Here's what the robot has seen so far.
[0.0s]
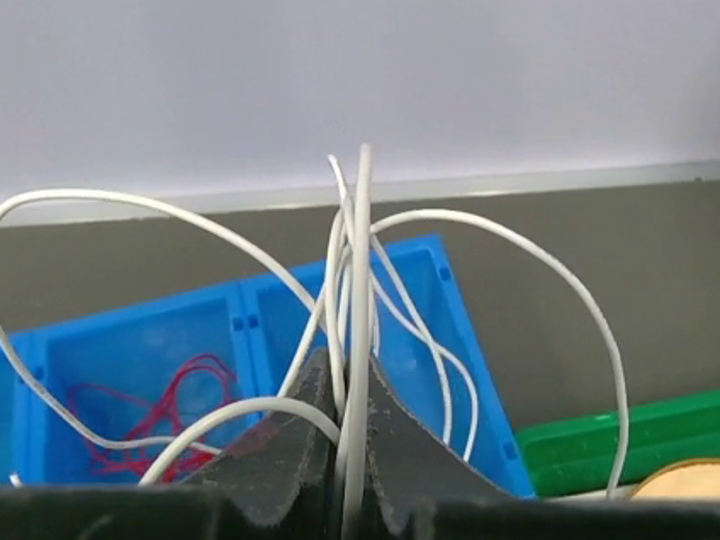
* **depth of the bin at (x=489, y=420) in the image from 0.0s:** 0.42 m
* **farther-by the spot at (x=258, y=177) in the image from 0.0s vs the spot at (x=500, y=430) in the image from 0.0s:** 0.26 m
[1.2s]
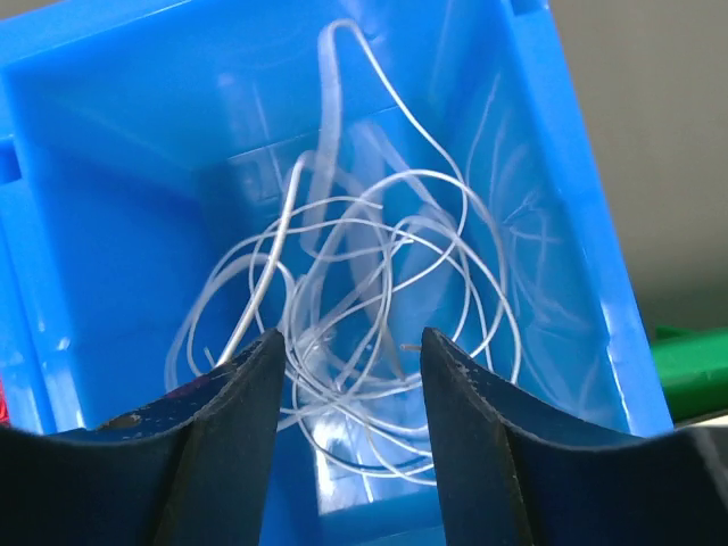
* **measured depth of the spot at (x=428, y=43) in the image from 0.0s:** 0.55 m
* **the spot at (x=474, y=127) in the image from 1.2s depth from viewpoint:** 0.16 m
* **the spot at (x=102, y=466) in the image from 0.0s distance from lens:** 0.52 m
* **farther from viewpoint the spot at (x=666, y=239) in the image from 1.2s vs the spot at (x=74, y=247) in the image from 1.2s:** the spot at (x=666, y=239) in the image from 1.2s
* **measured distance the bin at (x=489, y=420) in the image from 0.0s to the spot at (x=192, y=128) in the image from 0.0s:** 0.39 m
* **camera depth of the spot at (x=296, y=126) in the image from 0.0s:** 0.62 m
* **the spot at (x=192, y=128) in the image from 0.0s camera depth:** 0.62 m
